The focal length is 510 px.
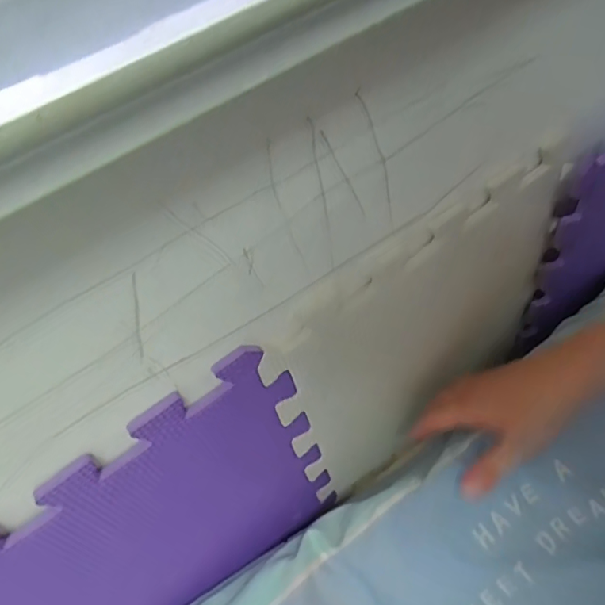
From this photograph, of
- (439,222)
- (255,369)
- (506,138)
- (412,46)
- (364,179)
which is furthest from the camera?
(506,138)

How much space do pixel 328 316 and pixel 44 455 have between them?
0.188 m

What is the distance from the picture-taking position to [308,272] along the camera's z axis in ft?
1.041

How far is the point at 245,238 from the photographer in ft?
0.892

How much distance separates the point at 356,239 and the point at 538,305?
307mm

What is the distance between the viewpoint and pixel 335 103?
0.250 m

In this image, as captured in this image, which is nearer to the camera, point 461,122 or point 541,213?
point 461,122

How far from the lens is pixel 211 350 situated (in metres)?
0.307

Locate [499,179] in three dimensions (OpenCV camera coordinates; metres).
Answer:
(0.148, -0.092, 0.380)

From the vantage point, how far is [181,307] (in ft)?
0.905

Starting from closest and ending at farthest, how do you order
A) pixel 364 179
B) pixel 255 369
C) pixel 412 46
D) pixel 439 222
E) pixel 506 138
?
pixel 412 46
pixel 364 179
pixel 255 369
pixel 439 222
pixel 506 138

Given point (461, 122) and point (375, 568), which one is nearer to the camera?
point (461, 122)

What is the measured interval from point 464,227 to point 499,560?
264 millimetres

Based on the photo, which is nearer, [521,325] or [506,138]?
[506,138]

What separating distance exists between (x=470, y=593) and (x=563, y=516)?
101 mm

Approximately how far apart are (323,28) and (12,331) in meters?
0.200

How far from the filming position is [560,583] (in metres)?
0.402

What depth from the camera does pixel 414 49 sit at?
25.3 cm

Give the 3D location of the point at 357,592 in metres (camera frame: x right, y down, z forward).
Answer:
(0.045, 0.239, 0.418)

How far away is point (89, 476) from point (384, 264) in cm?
22.9

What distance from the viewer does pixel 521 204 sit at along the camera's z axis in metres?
0.420

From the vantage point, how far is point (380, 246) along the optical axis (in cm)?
34.5

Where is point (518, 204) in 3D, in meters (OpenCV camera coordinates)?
(0.178, -0.081, 0.418)
